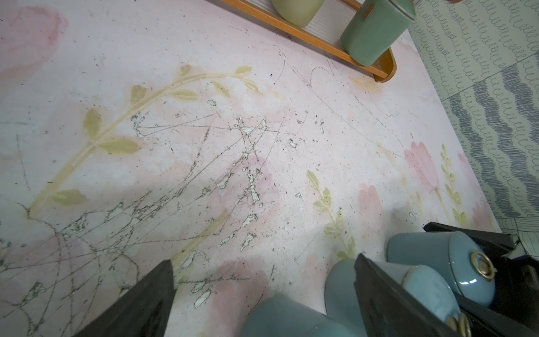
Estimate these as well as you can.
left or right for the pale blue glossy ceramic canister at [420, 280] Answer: right
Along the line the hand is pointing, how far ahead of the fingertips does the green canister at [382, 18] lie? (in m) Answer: About 0.284 metres.
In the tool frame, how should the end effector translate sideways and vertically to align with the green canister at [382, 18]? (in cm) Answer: It's 17.7 centimetres right and 14.3 centimetres up.
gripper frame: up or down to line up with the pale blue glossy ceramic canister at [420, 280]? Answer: The gripper should go down.
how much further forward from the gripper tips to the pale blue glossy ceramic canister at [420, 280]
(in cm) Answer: Around 3.5 centimetres to go.
